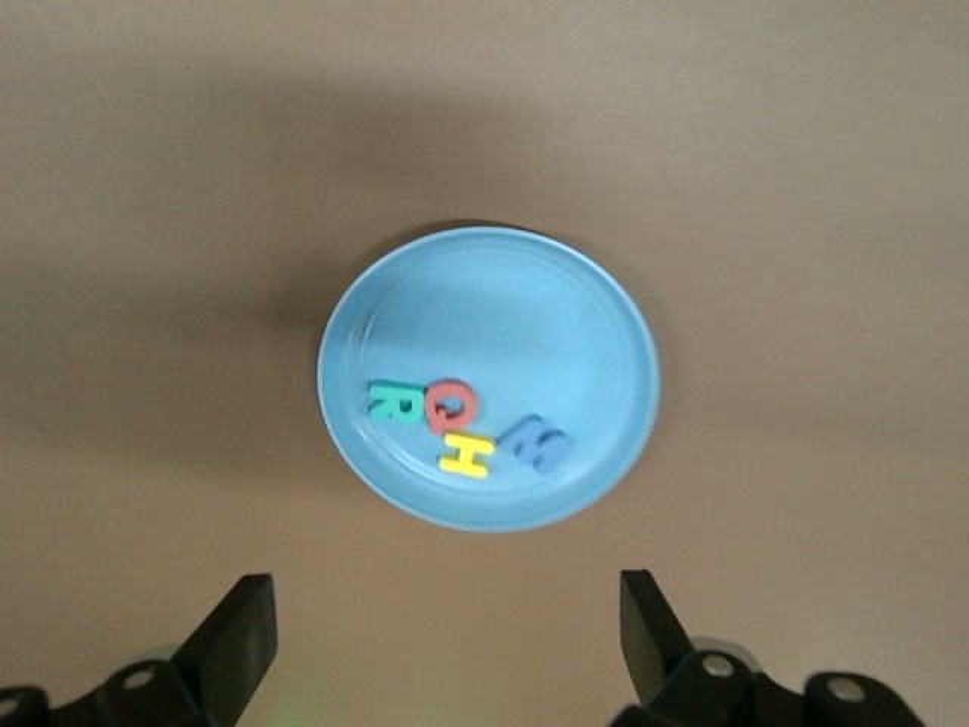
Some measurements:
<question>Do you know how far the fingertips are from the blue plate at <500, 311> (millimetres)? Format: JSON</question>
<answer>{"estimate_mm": 201}</answer>
